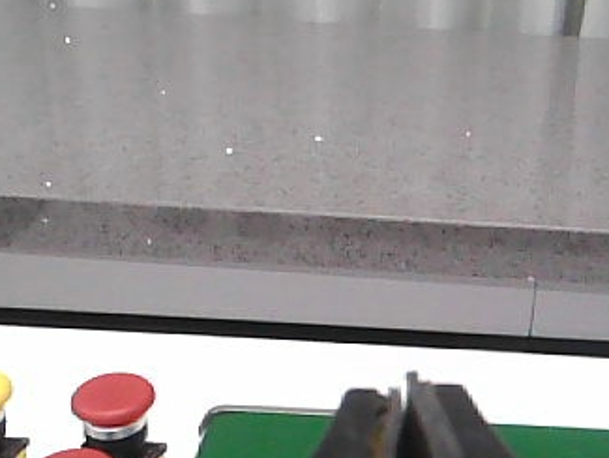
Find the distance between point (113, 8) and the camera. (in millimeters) The camera is 1235 millimeters from point (113, 8).
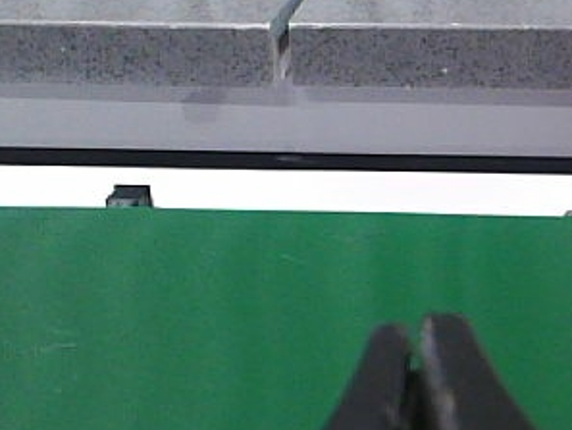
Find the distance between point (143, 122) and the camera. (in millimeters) The camera is 602 millimeters from point (143, 122).
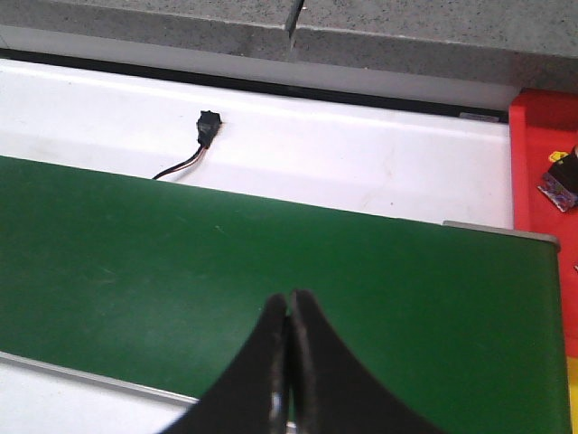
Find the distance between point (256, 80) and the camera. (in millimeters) The camera is 499 millimeters from point (256, 80).
